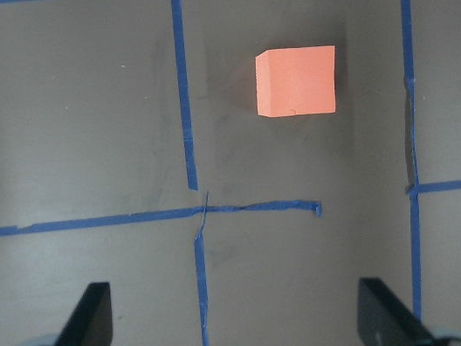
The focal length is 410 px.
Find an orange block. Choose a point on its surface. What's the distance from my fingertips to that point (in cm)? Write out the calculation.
Where the fingertips would meet: at (231, 289), depth ≈ 16.0 cm
Orange block: at (293, 76), depth ≈ 36.1 cm
Ahead = object depth - fingertip depth = 36.1 - 16.0 = 20.1 cm
Right of the fingertips ≈ 7.0 cm
Down from the fingertips ≈ -11.8 cm
Straight-line distance = sqrt(ahead^2 + right^2 + down^2) = sqrt(20.1^2 + 7.0^2 + (-11.8)^2) = 24.3 cm
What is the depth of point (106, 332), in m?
0.139
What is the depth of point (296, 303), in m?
0.446
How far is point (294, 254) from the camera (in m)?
0.440
